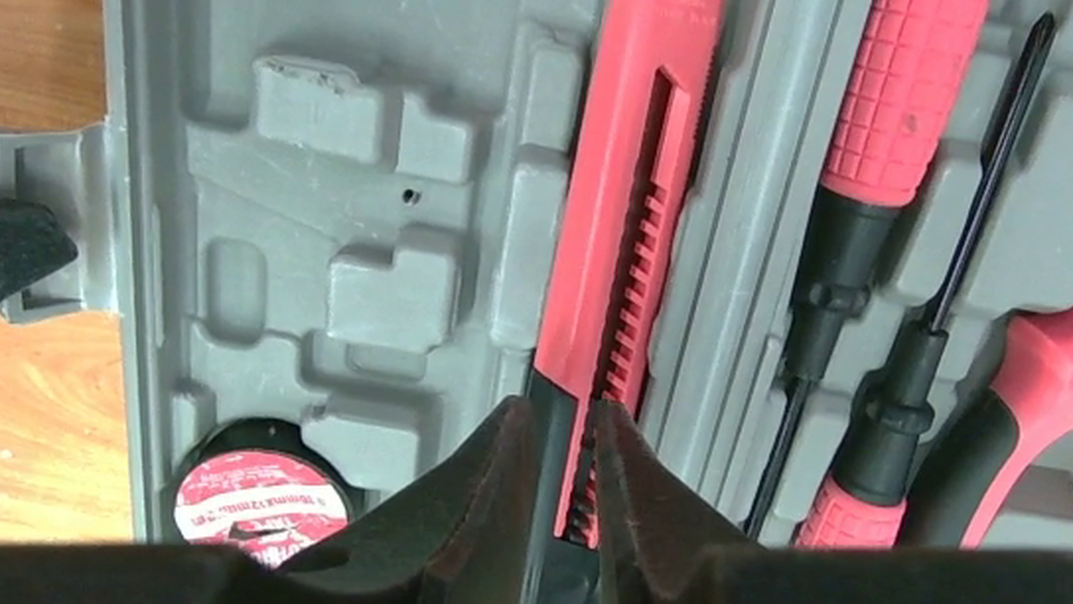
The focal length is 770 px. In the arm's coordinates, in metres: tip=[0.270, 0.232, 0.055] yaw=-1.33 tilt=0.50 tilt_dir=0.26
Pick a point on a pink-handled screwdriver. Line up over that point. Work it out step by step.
Pink-handled screwdriver: at (928, 12)
Where the gripper would land: (567, 378)
Error right in the image ≈ 0.063 m
Error up in the image ≈ 0.074 m
Image right, in the arm's axes = (cos(yaw), sin(yaw)) = (cos(-1.33), sin(-1.33)) = (0.238, -0.971)
Image up, in the arm's axes = (-sin(yaw), cos(yaw)) = (0.971, 0.238)
Move = error right · image right + error up · image up = 0.063 · (0.238, -0.971) + 0.074 · (0.971, 0.238) = (0.087, -0.044) m
Target = tip + move = (0.270, 0.232) + (0.087, -0.044) = (0.357, 0.188) m
Distance to move = √(0.087² + (-0.044)²) = 0.097 m
Lined up before moving (within 0.02 m)? 0.097 ≥ 0.02, so no
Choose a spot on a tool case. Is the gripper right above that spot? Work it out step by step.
Tool case: at (314, 196)
Where the gripper would land: (567, 378)
Error right in the image ≈ -0.054 m
Error up in the image ≈ 0.038 m
Image right, in the arm's axes = (cos(yaw), sin(yaw)) = (cos(-1.33), sin(-1.33)) = (0.238, -0.971)
Image up, in the arm's axes = (-sin(yaw), cos(yaw)) = (0.971, 0.238)
Move = error right · image right + error up · image up = -0.054 · (0.238, -0.971) + 0.038 · (0.971, 0.238) = (0.024, 0.061) m
Target = tip + move = (0.270, 0.232) + (0.024, 0.061) = (0.294, 0.293) m
Distance to move = √(0.024² + 0.061²) = 0.066 m
Lined up (within 0.02 m)? 0.066 ≥ 0.02, so no
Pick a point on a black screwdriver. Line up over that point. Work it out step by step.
Black screwdriver: at (858, 510)
Where the gripper would land: (567, 378)
Error right in the image ≈ 0.067 m
Error up in the image ≈ -0.033 m
Image right, in the arm's axes = (cos(yaw), sin(yaw)) = (cos(-1.33), sin(-1.33)) = (0.238, -0.971)
Image up, in the arm's axes = (-sin(yaw), cos(yaw)) = (0.971, 0.238)
Move = error right · image right + error up · image up = 0.067 · (0.238, -0.971) + (-0.033) · (0.971, 0.238) = (-0.016, -0.073) m
Target = tip + move = (0.270, 0.232) + (-0.016, -0.073) = (0.254, 0.159) m
Distance to move = √((-0.016)² + (-0.073)²) = 0.075 m
Lined up before moving (within 0.02 m)? 0.075 ≥ 0.02, so no
